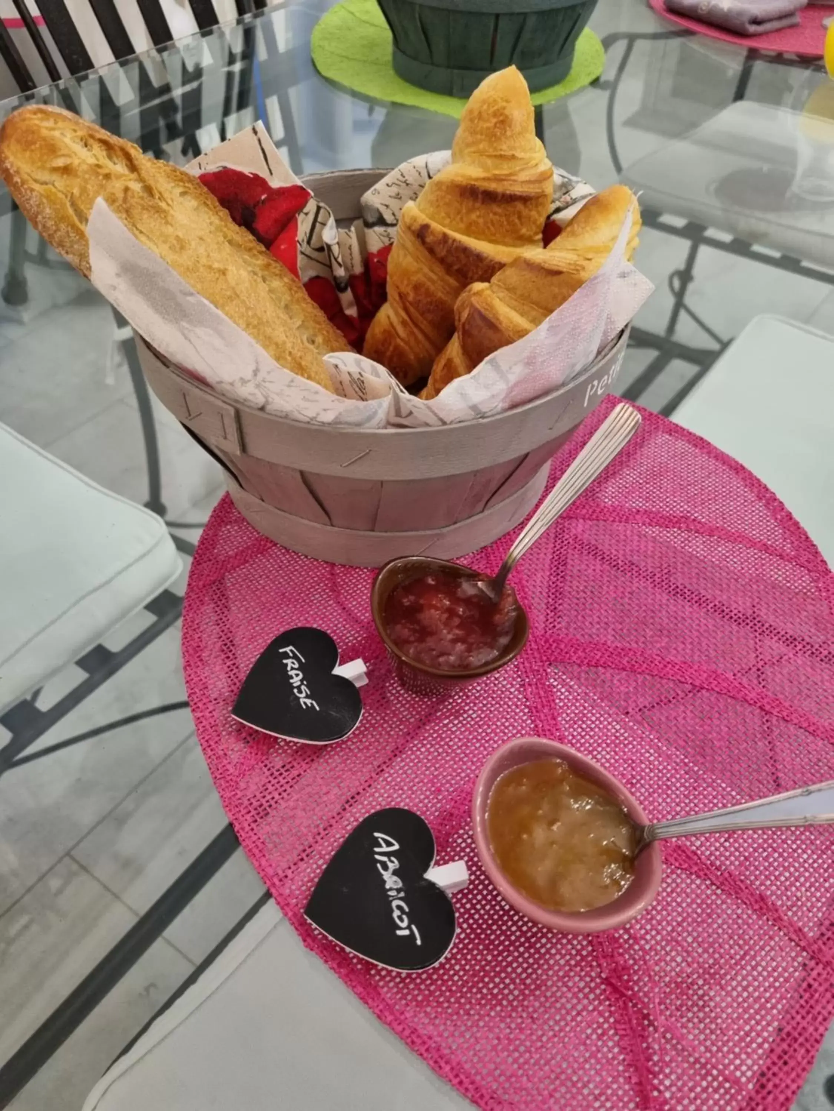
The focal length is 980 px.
The distance between the lens and the golden croissant near (463,226) is 47.1 centimeters.
Relative to the camera, the spot at (805,713) sits at a depth of 43.0 centimeters.
The second croissant near (534,286) lies at roughly 41.7 centimeters from the camera.
Straight-line distance, the second croissant near (534,286) to the golden croissant near (463,226): 7.5 centimeters.
The camera sees the brown ceramic jam bowl near (418,668) at a depth of 39.7 centimeters.
The pink ceramic cup near (605,781) sits 37.3 centimeters from the camera.
The direct distance between the woven wooden basket near (380,463) and the pink ceramic cup near (605,781) works out to 15.1 centimeters.
Between the spot at (644,659) and the spot at (377,224), the greater distance from the camera belongs to the spot at (377,224).
